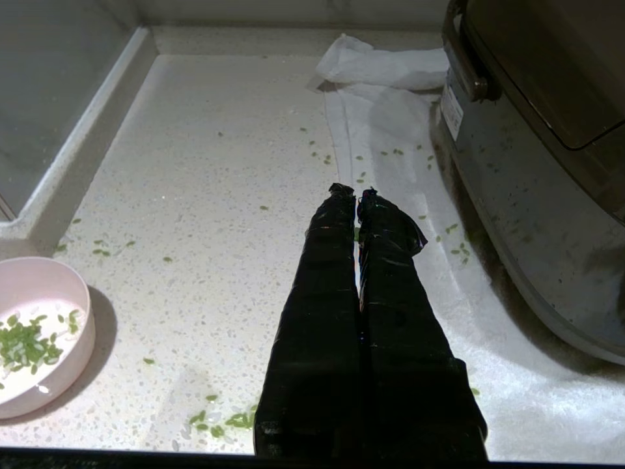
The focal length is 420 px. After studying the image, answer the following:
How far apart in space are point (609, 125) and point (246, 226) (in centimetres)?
29.5

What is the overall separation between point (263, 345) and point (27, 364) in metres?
0.175

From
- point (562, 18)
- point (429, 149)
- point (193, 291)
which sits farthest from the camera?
point (429, 149)

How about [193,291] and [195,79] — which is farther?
[195,79]

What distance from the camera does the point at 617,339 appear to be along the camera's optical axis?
0.254 metres

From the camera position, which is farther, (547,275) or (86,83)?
(86,83)

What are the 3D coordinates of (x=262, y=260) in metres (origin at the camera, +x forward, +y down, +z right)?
(0.384, 0.024, -0.043)

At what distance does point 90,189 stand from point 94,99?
11.4 centimetres

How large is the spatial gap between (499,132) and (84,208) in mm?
385

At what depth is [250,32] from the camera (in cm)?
62.9

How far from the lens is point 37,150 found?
0.380 m

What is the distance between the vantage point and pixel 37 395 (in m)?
0.276

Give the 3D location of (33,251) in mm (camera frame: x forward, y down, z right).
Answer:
(361, 15, -238)

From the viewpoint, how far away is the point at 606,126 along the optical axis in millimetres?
218

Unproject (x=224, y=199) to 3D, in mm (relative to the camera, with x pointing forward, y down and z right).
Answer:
(436, -35, -89)

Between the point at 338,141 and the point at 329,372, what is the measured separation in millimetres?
446

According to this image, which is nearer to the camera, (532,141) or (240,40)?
(532,141)

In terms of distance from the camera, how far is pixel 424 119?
526mm

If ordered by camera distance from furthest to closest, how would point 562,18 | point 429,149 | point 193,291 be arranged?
point 429,149 > point 193,291 > point 562,18

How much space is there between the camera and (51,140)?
40.1cm

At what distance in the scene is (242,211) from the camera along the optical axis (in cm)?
42.5

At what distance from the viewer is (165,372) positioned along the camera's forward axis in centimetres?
31.3

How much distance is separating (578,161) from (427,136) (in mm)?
283
